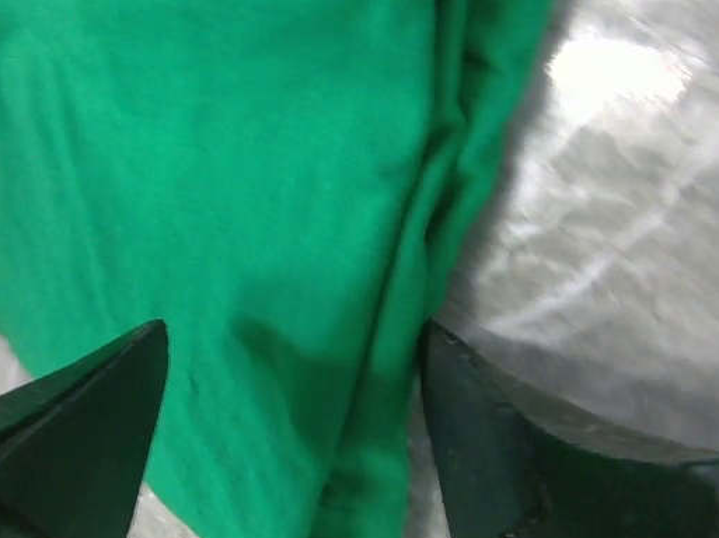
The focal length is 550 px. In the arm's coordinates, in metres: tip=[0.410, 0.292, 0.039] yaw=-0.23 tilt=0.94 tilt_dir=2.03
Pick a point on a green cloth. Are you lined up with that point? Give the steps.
Green cloth: pixel (236, 130)
Going straight down, the gripper lands at: (291, 333)
Gap right in the picture ≈ -0.018 m
Gap up in the picture ≈ 0.053 m
Picture right, in the arm's axes = (cos(yaw), sin(yaw)) = (cos(-0.23), sin(-0.23)) = (0.974, -0.228)
Picture up, in the arm's axes = (-sin(yaw), cos(yaw)) = (0.228, 0.974)
Move = gap right · picture right + gap up · picture up = -0.018 · (0.974, -0.228) + 0.053 · (0.228, 0.974) = (-0.005, 0.056) m
New position = tip + move = (0.410, 0.292) + (-0.005, 0.056) = (0.405, 0.348) m
Distance to move = √((-0.005)² + 0.056²) = 0.056 m
Lined up (within 0.02 m)? 0.056 ≥ 0.02, so no
